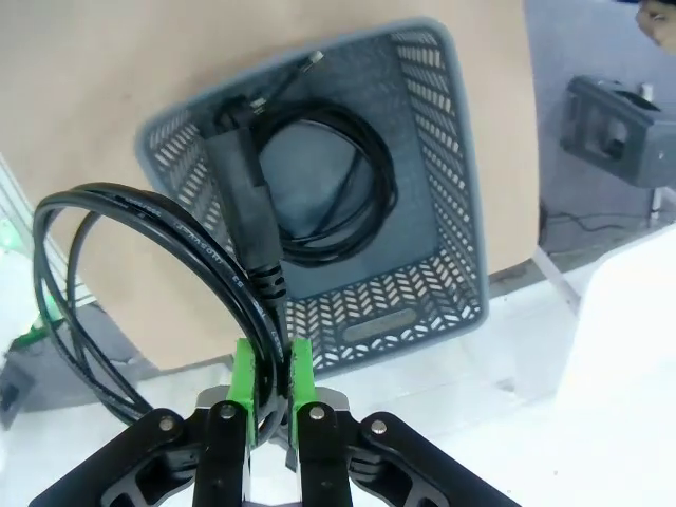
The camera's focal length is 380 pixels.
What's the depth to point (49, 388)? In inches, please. 71.9 in
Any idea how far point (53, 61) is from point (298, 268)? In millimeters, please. 368 mm
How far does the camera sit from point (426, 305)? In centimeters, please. 41.9 cm
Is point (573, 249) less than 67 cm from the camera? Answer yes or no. no
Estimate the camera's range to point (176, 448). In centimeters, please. 8.4 cm
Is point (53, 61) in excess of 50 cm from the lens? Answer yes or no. no
